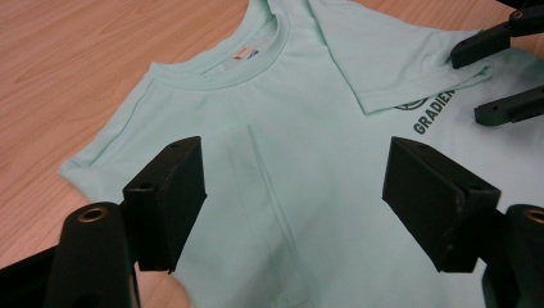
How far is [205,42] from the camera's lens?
0.24 m

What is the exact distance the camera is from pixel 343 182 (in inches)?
7.43

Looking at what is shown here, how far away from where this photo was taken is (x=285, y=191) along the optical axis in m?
0.18

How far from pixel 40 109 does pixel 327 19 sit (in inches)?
9.84

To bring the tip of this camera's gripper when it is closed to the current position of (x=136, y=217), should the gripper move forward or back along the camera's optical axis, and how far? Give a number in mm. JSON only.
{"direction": "back", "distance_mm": 43}

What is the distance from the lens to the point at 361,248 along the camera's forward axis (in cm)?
17.0

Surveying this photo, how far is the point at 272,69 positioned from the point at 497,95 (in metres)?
0.19

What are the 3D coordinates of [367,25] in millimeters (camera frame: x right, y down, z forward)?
(90, -122, 262)

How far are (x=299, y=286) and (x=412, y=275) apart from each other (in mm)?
68

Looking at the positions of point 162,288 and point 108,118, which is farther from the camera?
point 108,118

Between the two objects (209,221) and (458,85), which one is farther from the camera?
(458,85)

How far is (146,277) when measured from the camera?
0.16 metres

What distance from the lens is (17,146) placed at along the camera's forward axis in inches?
7.51

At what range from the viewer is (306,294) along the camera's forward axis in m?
0.16

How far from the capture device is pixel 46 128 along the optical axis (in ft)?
0.65

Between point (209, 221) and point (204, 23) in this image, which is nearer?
point (209, 221)

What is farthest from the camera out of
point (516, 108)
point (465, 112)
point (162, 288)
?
point (465, 112)

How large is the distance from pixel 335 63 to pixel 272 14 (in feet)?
0.27

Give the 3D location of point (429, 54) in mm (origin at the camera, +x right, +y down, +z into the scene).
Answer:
(140, -89, 248)

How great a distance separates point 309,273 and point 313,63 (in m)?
0.17

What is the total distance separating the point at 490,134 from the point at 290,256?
18.0cm

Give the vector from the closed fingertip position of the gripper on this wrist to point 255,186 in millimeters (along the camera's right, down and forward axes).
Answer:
(-20, 14, 71)

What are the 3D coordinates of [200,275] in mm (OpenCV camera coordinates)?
(-41, 69, 159)

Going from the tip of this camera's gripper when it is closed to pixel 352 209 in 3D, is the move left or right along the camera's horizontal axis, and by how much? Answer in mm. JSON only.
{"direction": "right", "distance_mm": 42}

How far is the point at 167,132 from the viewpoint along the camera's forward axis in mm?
200

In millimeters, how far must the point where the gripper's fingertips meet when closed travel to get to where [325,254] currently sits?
78

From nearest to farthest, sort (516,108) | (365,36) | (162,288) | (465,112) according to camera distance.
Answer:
1. (162,288)
2. (516,108)
3. (465,112)
4. (365,36)
